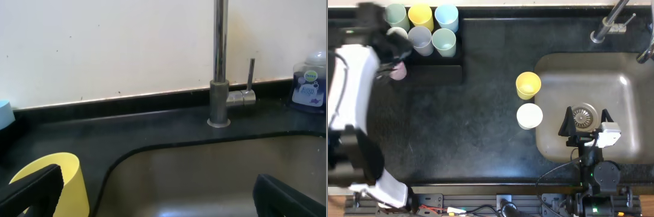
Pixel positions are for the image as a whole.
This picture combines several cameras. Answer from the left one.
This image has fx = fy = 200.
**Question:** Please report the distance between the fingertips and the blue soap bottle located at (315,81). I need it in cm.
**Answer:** The blue soap bottle located at (315,81) is 43 cm away.

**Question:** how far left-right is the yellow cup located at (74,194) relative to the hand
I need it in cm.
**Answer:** 10 cm to the left, approximately.

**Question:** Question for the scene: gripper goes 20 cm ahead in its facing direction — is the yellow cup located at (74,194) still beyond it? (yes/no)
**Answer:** no

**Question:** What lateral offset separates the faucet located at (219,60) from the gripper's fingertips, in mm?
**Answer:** Estimate: 105 mm to the right.

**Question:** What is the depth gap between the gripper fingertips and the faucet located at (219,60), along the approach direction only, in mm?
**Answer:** Around 288 mm to go.

